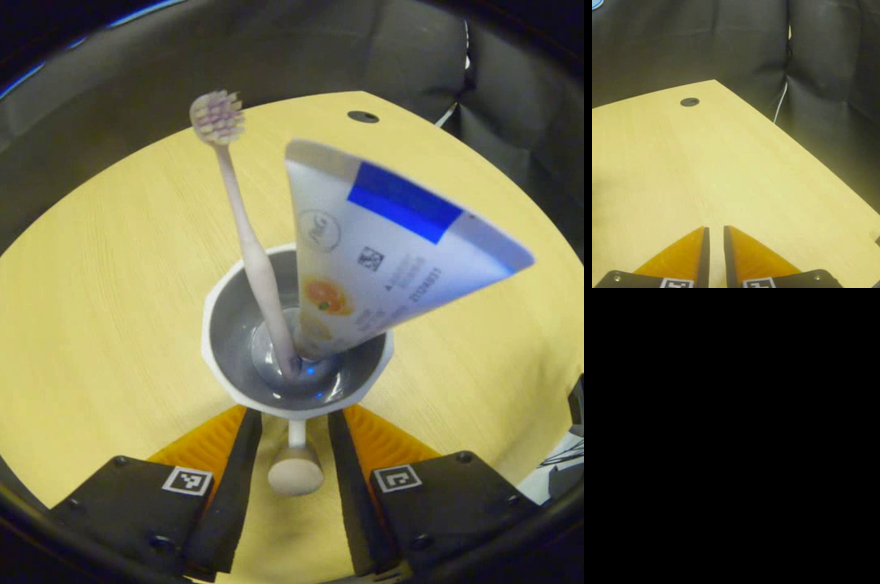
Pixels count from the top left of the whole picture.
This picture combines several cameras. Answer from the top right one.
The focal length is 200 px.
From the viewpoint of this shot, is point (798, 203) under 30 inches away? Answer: Yes.
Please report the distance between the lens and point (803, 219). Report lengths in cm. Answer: 25.1 centimetres.
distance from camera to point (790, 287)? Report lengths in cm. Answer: 6.5 centimetres.
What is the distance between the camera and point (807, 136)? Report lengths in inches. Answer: 26.7 inches.
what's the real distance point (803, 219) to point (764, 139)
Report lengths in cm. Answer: 20.0 centimetres.
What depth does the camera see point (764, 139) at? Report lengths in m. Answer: 0.404 metres.
